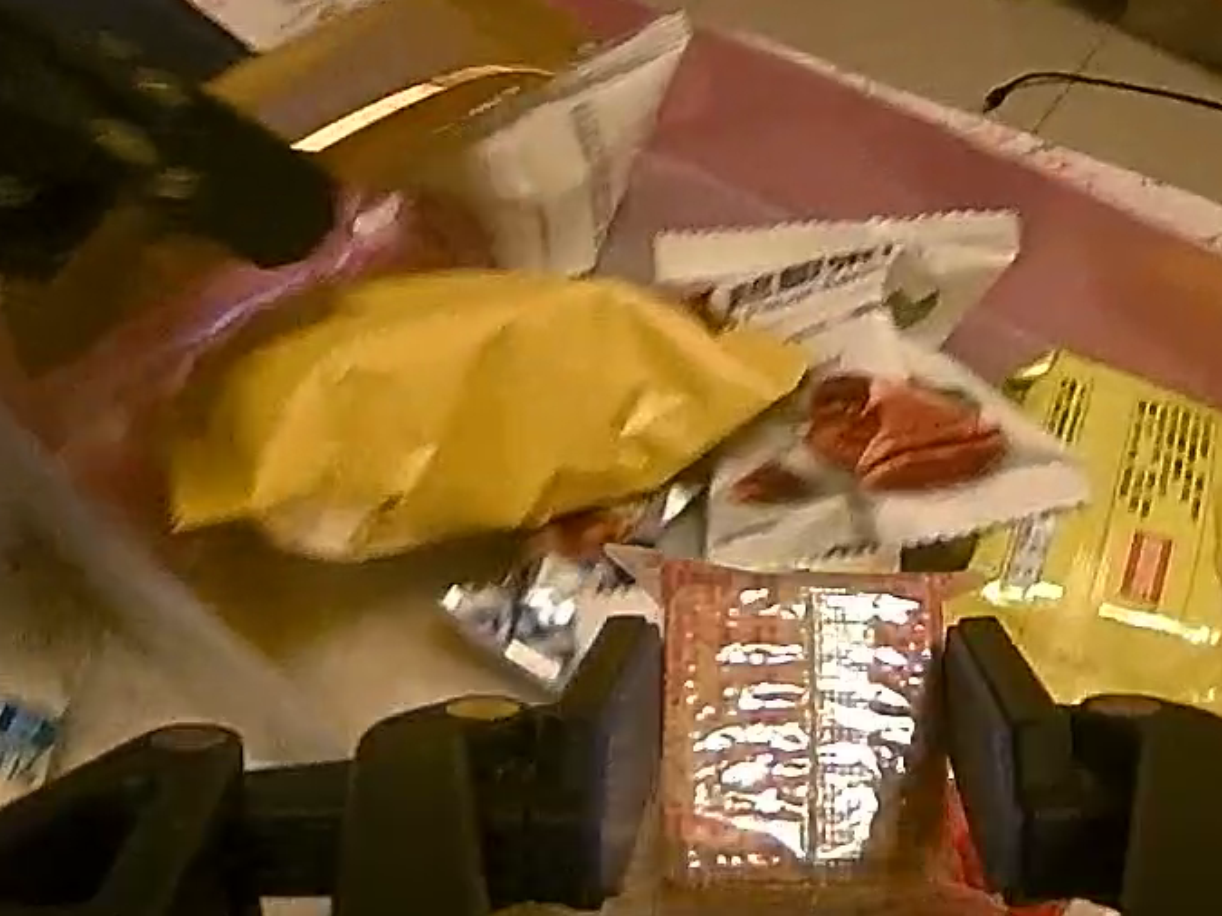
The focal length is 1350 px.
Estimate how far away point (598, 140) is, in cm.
29.8
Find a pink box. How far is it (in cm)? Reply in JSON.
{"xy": [804, 151], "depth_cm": 33.8}
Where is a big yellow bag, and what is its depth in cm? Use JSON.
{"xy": [451, 404], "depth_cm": 22.1}
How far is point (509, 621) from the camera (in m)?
0.232
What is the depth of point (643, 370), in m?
0.246
